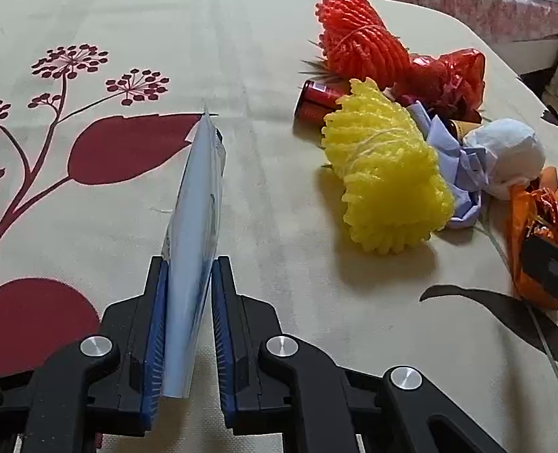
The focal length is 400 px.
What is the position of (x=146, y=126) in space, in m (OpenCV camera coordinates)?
(-0.072, -0.055, 0.206)

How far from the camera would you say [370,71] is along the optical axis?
0.231 metres

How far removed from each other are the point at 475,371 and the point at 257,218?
12.2cm

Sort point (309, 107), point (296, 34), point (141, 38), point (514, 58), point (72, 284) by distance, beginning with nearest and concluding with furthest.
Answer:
point (72, 284) → point (309, 107) → point (141, 38) → point (296, 34) → point (514, 58)

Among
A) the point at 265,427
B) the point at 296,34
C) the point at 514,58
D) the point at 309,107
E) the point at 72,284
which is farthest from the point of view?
the point at 514,58

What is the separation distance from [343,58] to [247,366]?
0.700ft

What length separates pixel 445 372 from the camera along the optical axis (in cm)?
15.0

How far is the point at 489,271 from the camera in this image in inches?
7.38

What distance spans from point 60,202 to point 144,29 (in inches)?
7.44

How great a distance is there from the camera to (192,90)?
0.235m

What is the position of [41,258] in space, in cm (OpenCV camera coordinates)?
(-9.6, 1.6, 14.5)

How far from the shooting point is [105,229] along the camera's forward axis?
0.529ft

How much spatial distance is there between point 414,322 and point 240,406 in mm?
116

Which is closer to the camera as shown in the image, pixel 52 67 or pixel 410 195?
pixel 410 195

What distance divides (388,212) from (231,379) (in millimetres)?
108

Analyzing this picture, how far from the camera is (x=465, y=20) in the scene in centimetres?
89.1

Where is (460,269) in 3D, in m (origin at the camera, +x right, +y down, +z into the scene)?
(0.090, 0.023, 0.184)

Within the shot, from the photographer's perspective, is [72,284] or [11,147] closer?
[72,284]

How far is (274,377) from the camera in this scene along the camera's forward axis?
0.075 m

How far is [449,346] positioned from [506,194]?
98 mm

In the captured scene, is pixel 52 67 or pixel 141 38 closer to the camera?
pixel 52 67

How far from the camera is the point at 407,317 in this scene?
0.163 metres

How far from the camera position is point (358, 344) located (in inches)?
5.98
